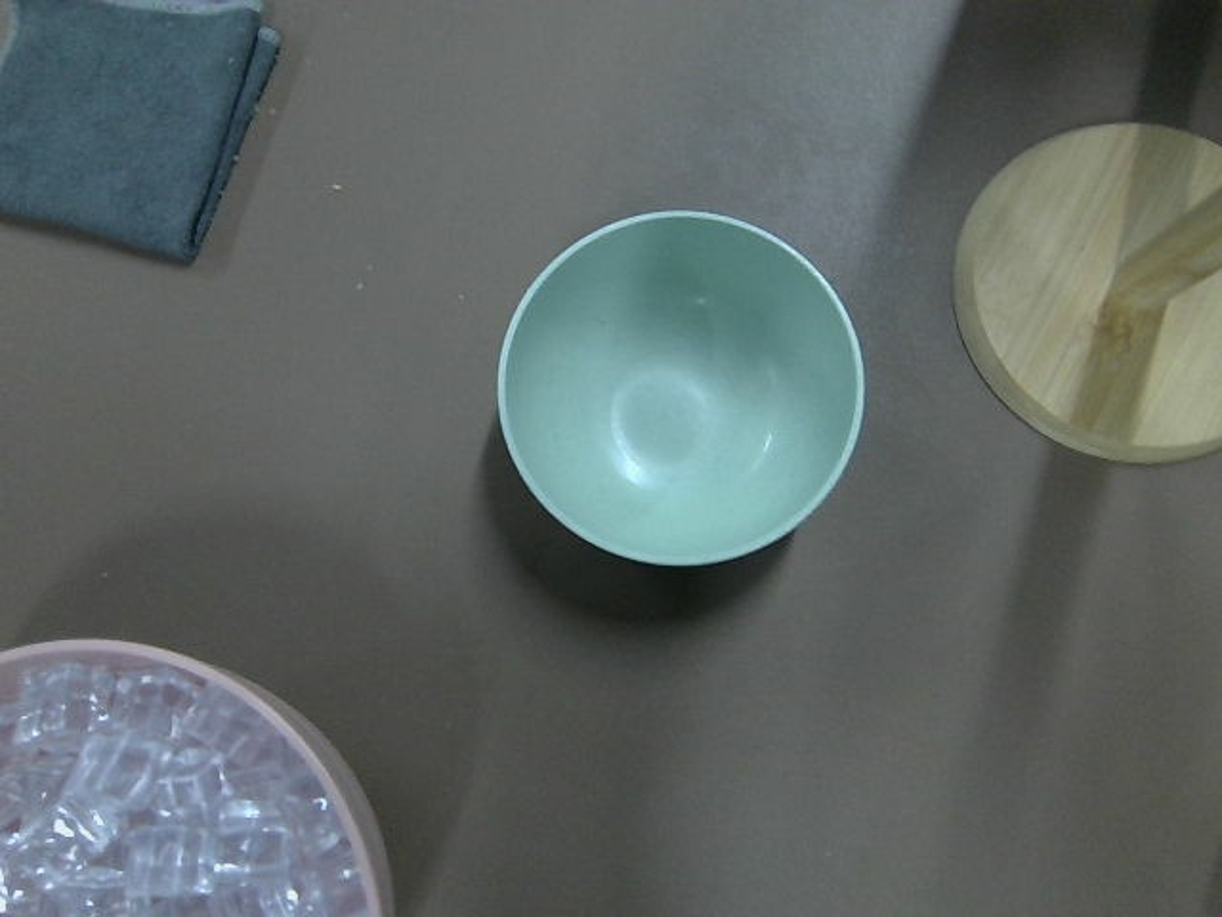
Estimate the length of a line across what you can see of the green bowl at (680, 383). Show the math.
Real span ≈ 13.3 cm
Edge pixels: (499, 388), (862, 388)
Span in pixels = 862 - 499 = 363 px
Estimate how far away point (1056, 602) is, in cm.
36.0
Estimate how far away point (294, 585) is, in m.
0.373
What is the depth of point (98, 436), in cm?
38.8
